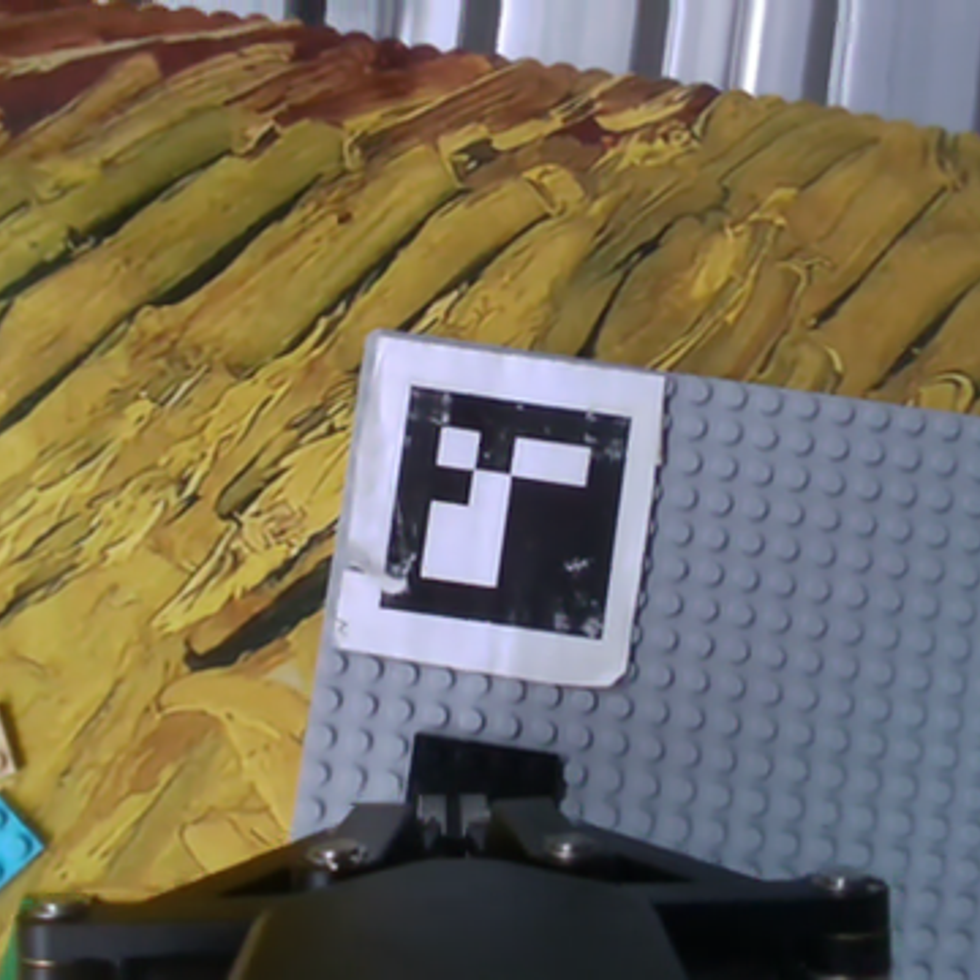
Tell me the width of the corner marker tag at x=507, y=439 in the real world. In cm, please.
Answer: Approx. 6.6 cm.
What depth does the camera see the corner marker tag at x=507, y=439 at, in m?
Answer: Approx. 0.273 m.
